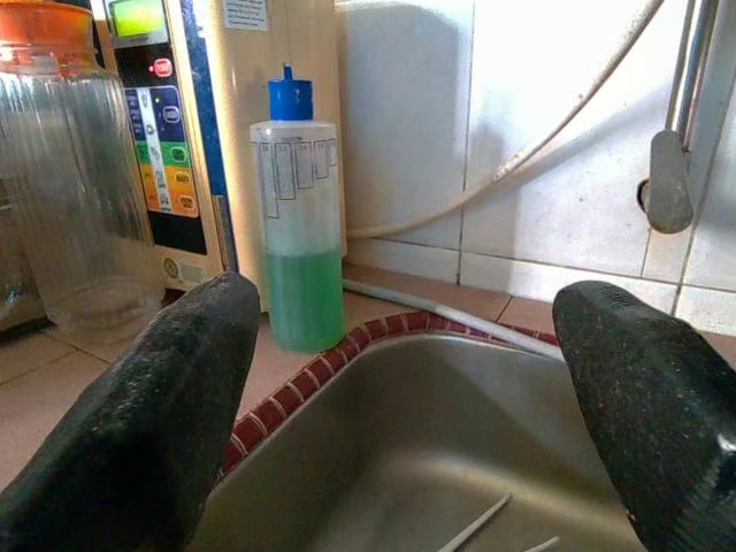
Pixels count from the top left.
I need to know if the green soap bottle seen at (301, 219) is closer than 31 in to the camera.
Yep.

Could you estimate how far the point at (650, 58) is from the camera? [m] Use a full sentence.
The depth of the point at (650, 58) is 0.343 m.

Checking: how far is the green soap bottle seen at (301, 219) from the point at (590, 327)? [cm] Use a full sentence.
The direct distance between the green soap bottle seen at (301, 219) and the point at (590, 327) works out to 25.7 cm.

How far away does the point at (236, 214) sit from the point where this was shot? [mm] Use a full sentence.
Looking through the camera, the point at (236, 214) is about 353 mm away.

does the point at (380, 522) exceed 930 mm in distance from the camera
Nope.

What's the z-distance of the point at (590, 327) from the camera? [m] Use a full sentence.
The z-distance from the camera to the point at (590, 327) is 0.086 m.

